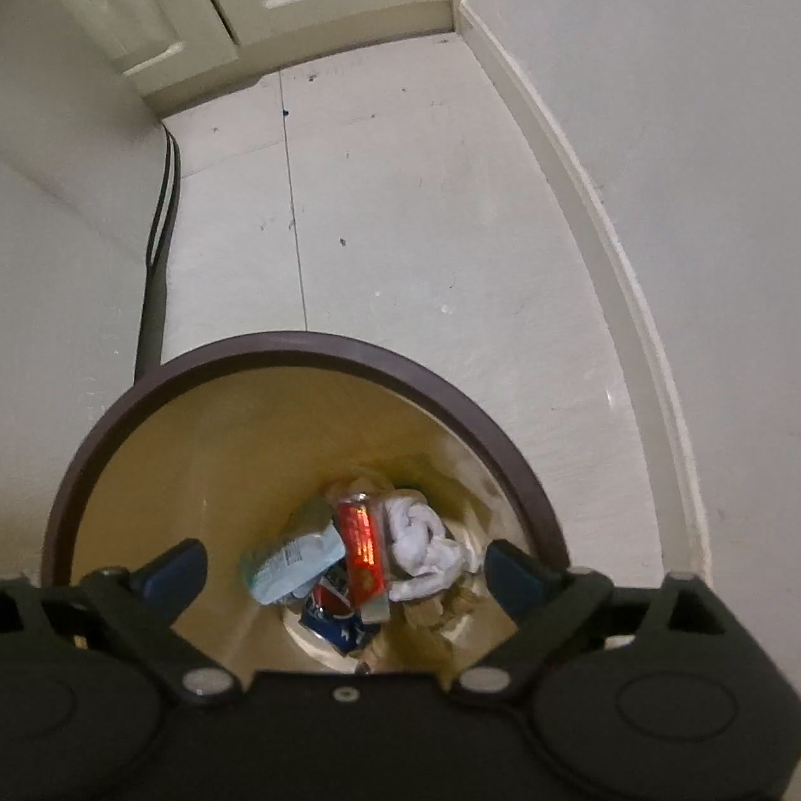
Suppose a gust pushed the white crumpled tissue leftward in the camera's view. Would that bring it nearer to the pale blue packet @ (292, 563) side to side?
=> yes
If a line-scan sensor read this frame column by column starting from the left edge, which would it capture first, the pale blue packet @ (292, 563) or the white crumpled tissue?
=> the pale blue packet
